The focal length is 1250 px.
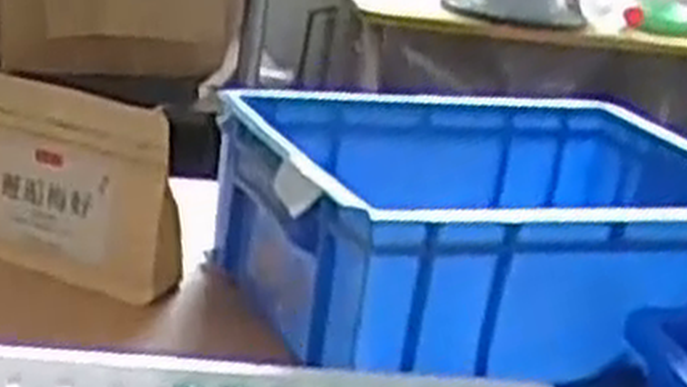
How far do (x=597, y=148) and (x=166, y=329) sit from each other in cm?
40.0

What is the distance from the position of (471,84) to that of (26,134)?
1597 mm

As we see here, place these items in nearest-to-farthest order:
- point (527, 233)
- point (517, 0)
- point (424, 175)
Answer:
point (527, 233) < point (424, 175) < point (517, 0)

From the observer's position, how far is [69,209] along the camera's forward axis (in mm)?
844

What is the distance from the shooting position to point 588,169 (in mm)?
1020

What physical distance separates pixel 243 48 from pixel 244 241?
1170 millimetres

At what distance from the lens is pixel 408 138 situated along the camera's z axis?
3.117ft

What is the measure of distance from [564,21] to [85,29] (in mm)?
874

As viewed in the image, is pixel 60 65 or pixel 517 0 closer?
pixel 60 65

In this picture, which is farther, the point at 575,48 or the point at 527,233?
the point at 575,48

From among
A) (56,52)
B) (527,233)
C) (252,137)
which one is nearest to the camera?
(527,233)

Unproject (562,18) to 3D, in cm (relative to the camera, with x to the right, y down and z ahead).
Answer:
(39.3, -31.5, 227.2)

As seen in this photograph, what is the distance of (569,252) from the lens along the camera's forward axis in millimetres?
733

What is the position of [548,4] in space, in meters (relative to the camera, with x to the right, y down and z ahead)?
(0.365, -0.339, 2.259)

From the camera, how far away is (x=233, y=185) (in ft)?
2.791

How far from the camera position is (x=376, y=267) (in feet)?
2.279

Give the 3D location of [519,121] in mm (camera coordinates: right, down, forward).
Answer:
(139, -57, 999)

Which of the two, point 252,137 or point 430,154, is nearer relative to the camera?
point 252,137

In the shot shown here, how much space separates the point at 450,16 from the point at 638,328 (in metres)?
1.581

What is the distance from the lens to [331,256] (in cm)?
71.9

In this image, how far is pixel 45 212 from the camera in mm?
850

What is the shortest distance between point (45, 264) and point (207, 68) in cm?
118.2

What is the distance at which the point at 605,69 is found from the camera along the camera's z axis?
2.347 metres
